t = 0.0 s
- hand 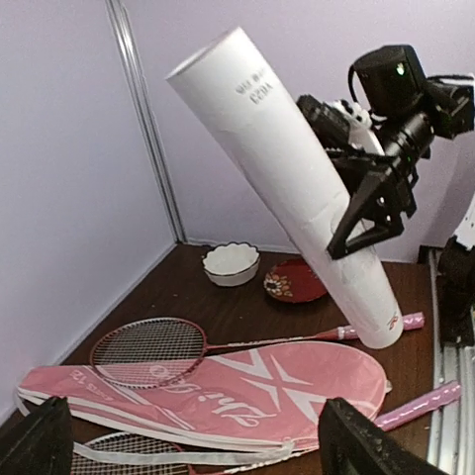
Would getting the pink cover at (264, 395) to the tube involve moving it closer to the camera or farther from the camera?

closer

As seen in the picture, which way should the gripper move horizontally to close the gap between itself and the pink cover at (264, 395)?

right

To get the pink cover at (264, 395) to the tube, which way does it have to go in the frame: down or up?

up

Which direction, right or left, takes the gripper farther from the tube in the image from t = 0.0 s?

left

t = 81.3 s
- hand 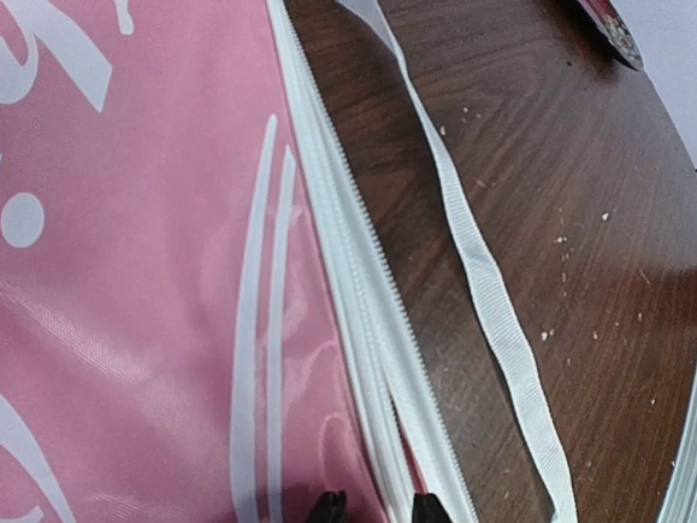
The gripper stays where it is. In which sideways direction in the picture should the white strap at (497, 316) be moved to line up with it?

left

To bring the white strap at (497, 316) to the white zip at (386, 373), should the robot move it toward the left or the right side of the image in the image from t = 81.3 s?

left

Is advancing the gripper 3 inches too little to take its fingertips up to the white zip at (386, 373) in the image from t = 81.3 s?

no

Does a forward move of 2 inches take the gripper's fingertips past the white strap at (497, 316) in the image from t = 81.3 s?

no

